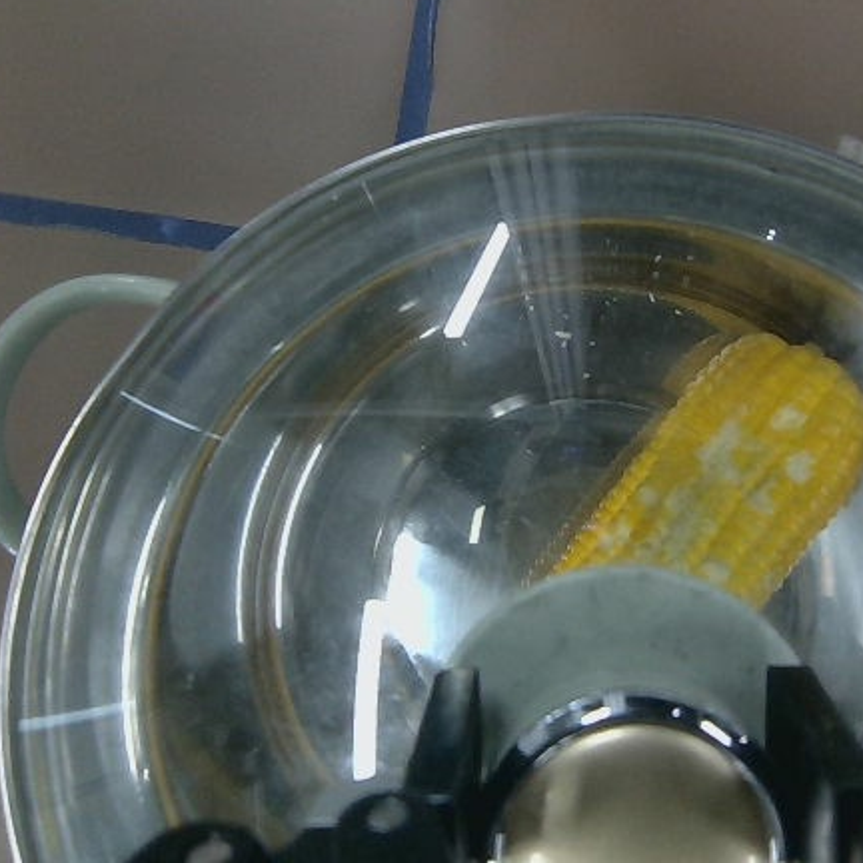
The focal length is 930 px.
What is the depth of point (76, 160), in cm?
32.7
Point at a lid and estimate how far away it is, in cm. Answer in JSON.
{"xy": [338, 452], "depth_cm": 25.9}
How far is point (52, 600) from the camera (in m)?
0.191
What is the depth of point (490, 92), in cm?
32.7
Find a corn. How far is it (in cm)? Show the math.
Pixel: (764, 444)
Opposite edges: (650, 433), (803, 549)
Span in the image = √((803 - 650)² + (549 - 433)²) = 192 px
True span ≈ 4.9 cm
Distance from the camera = focal length · true span / span in the image = 930 · 4.9 / 192 = 23.7 cm
